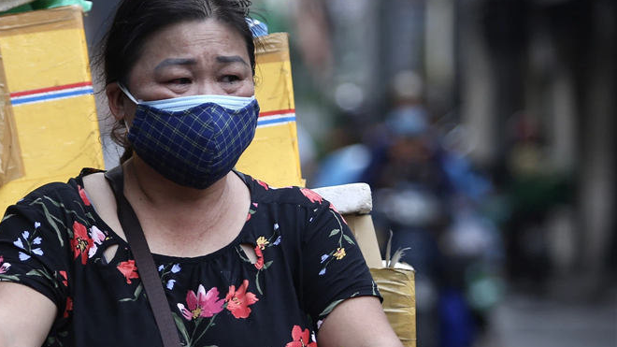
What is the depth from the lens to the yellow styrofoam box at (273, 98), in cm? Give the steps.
Edges: (255, 38), (272, 186)
Real span parallel to the image plane ≈ 35.7 cm
Apparent span = √((272 − 255)² + (186 − 38)²) = 149 px
Focal length ≈ 2020 px
Depth = focal length × real span / apparent span = 2020 × 35.7 / 149 = 484.0 cm
